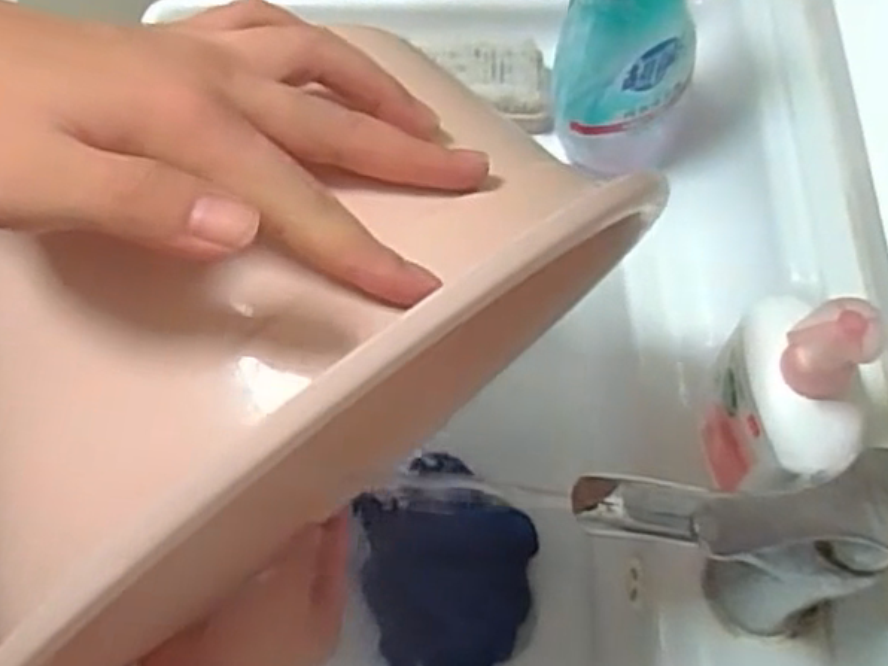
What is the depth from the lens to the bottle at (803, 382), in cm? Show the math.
Edges: (791, 297), (791, 484)
Actual span parallel to the image plane ≈ 9.7 cm
Span in pixels = 484 - 297 = 187 px
Focal length ≈ 980 px
Depth = focal length * actual span / span in pixels = 980 * 9.7 / 187 = 50.8 cm
